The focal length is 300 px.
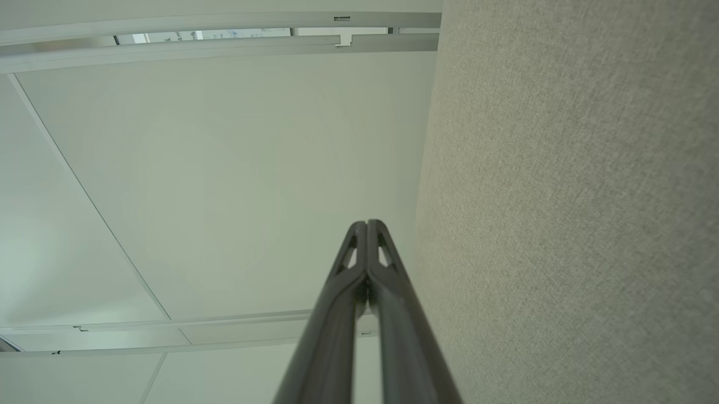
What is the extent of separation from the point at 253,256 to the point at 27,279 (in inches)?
31.36

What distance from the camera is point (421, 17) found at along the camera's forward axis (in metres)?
0.661

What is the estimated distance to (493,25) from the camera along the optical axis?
233 mm

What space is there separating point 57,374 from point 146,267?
582 millimetres

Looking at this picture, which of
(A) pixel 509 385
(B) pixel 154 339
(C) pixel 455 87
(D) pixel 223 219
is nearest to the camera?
(A) pixel 509 385

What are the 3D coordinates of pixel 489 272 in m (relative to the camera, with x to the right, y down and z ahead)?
(0.116, 0.063, 0.264)

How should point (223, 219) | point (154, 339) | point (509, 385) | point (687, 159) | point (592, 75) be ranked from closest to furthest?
point (687, 159) < point (592, 75) < point (509, 385) < point (223, 219) < point (154, 339)

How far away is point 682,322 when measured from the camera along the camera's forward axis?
0.118 m

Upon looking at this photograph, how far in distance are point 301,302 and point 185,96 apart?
2.751ft

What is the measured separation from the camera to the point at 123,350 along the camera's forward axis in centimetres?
113.7

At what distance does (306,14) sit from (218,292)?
0.978 meters

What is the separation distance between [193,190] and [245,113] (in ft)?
0.966

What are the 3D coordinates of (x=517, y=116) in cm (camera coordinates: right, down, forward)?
(11.1, -6.0, 21.0)

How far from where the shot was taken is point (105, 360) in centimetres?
108.9

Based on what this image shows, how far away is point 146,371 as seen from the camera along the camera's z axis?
105.5 centimetres

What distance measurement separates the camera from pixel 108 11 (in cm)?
61.2

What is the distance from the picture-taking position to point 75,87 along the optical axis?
68.7cm

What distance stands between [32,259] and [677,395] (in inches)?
57.86

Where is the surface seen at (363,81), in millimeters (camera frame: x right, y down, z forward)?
(11, -294, 732)

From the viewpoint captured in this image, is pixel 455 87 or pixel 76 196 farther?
pixel 76 196

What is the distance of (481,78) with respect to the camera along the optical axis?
258 mm

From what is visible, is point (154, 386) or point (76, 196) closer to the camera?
point (76, 196)

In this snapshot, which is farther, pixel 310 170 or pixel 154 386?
pixel 154 386
